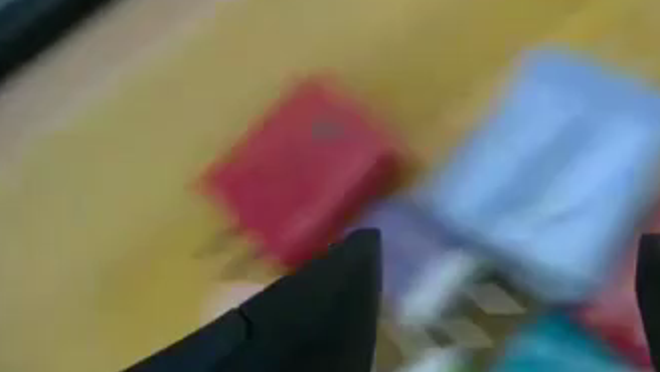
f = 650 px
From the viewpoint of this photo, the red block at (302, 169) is nine inches away.
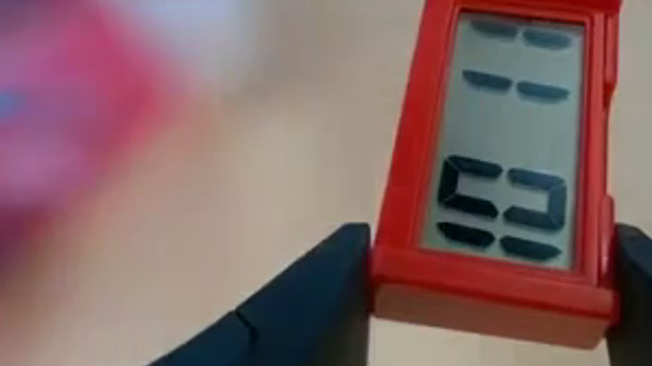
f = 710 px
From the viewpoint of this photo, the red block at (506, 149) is four inches away.
